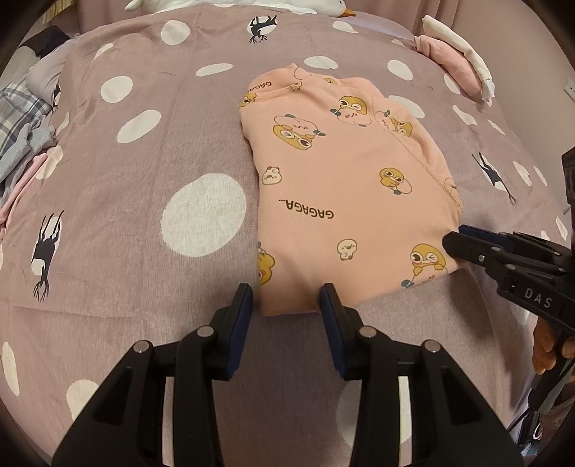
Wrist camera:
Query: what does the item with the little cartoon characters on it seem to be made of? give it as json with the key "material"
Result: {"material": "fabric"}
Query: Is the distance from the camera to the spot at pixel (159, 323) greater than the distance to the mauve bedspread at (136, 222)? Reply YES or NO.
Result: NO.
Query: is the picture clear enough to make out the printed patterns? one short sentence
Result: yes, it's evenly lit and the printed patterns are easy to make out.
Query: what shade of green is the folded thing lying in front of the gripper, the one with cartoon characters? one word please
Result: peach
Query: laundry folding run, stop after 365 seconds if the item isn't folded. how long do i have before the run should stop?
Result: 365 seconds
